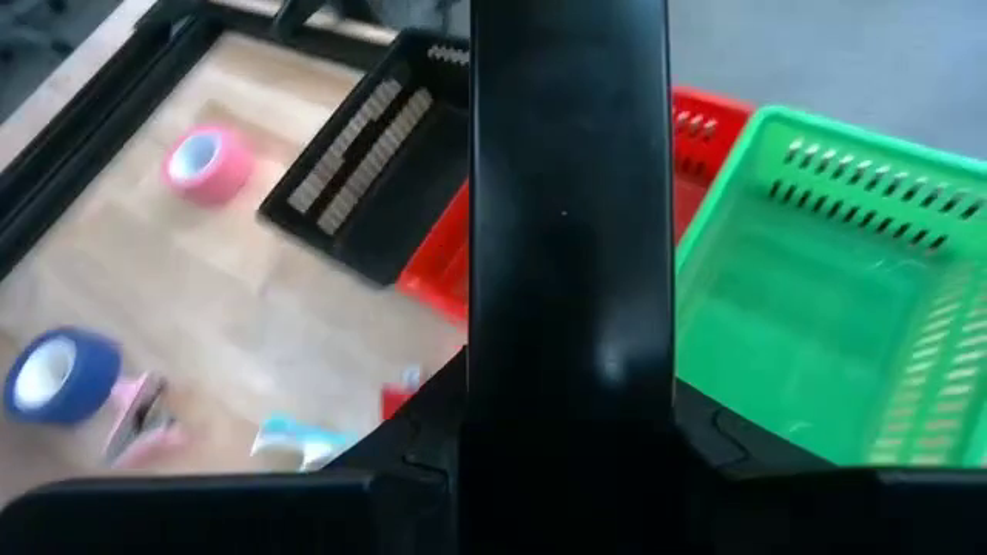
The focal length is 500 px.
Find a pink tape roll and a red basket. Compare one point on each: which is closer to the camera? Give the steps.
Pink tape roll: at (210, 159), depth: about 37.4 cm
Red basket: at (711, 116), depth: about 23.6 cm
Compare the depths: 23.6 < 37.4
Closer to the camera: red basket
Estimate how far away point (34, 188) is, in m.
0.424
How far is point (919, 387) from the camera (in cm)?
21.1
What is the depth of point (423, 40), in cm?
31.2
